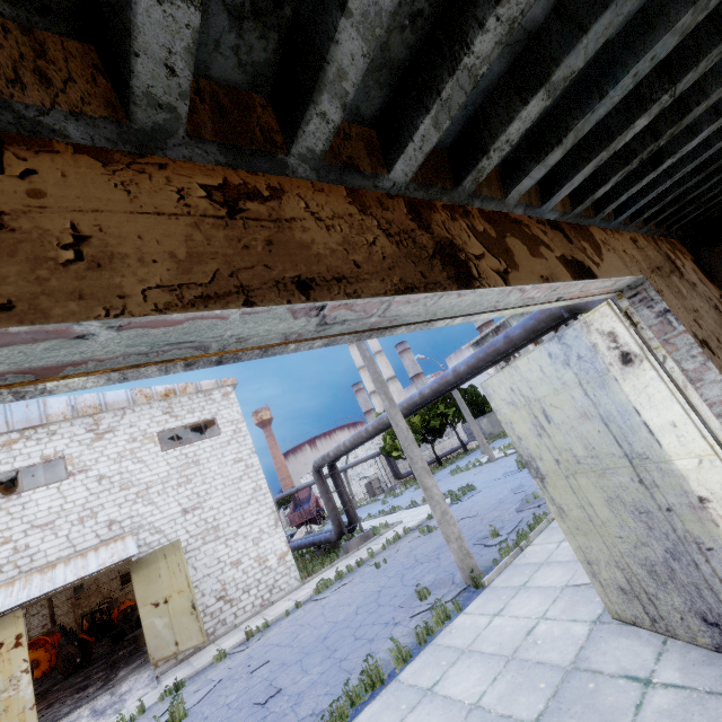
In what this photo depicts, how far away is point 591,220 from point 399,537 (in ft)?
56.0

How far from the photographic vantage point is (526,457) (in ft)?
19.1

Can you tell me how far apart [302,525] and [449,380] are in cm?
4123

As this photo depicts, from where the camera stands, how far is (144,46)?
0.92 meters

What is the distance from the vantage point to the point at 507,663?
555 cm

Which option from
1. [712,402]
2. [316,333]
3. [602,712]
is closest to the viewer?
[316,333]

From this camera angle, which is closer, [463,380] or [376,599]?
[376,599]

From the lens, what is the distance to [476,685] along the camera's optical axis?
17.7 feet

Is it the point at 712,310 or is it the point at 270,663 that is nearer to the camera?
the point at 712,310

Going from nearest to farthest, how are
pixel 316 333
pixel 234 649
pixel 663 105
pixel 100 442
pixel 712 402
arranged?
pixel 316 333
pixel 663 105
pixel 712 402
pixel 234 649
pixel 100 442

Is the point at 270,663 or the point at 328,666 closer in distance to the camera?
the point at 328,666

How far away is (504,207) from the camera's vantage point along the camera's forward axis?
244 centimetres

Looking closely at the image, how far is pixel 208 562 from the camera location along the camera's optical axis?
1634 centimetres

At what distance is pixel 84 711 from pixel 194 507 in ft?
23.4

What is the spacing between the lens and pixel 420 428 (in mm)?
45719

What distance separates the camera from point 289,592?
55.5 feet

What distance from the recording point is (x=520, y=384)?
5.39 meters

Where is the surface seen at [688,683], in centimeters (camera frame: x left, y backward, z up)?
(-357, -393, -351)

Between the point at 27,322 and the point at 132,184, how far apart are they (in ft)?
1.76

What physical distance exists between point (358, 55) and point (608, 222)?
350 cm

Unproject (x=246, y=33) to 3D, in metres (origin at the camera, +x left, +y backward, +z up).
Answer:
(0.36, -1.12, 1.02)

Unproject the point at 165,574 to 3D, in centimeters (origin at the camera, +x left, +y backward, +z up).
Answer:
(780, -1438, -852)

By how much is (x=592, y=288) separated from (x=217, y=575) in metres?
18.8
